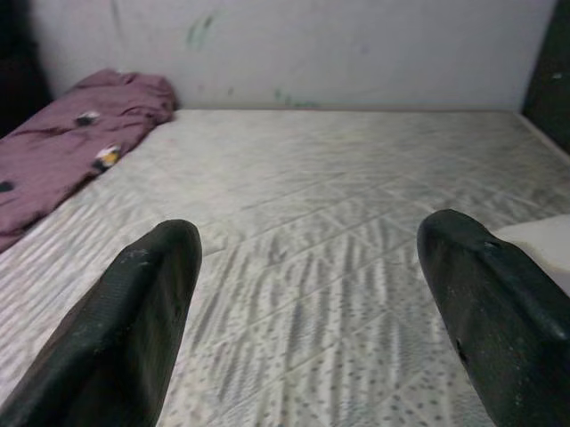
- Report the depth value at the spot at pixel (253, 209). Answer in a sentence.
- The picture puts the spot at pixel (253, 209) at a depth of 799 millimetres.
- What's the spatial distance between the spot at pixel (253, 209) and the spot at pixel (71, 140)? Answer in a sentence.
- A straight line from the spot at pixel (253, 209) to the spot at pixel (71, 140) would be 709 millimetres long.
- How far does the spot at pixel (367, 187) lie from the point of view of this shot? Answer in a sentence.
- The spot at pixel (367, 187) appears at a camera distance of 851 millimetres.
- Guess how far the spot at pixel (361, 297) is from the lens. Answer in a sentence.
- The distance between the lens and the spot at pixel (361, 297) is 580 millimetres.
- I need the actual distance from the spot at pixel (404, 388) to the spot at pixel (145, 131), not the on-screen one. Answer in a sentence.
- The Euclidean distance from the spot at pixel (404, 388) to the spot at pixel (145, 131) measures 1079 millimetres.
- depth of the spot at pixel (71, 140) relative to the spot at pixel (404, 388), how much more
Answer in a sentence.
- The offset in depth of the spot at pixel (71, 140) relative to the spot at pixel (404, 388) is 663 millimetres.
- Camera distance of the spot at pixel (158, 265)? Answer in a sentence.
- Along the camera's viewing axis, the spot at pixel (158, 265) is 74 millimetres out.
